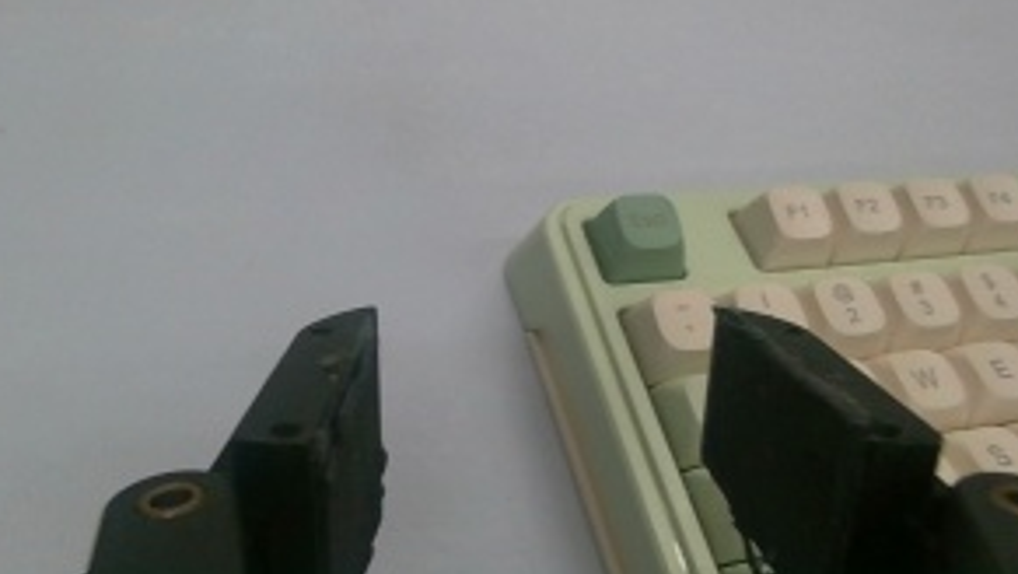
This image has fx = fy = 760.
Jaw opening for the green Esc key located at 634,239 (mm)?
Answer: around 20 millimetres
